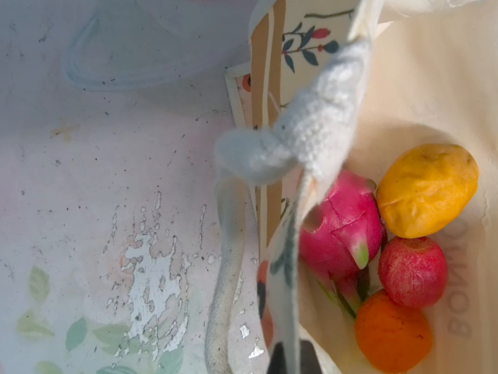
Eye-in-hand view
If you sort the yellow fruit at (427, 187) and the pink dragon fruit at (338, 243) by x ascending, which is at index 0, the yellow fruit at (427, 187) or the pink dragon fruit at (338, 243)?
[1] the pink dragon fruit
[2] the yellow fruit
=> 1
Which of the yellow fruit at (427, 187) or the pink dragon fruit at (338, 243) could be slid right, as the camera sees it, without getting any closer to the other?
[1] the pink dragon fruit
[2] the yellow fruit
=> 2
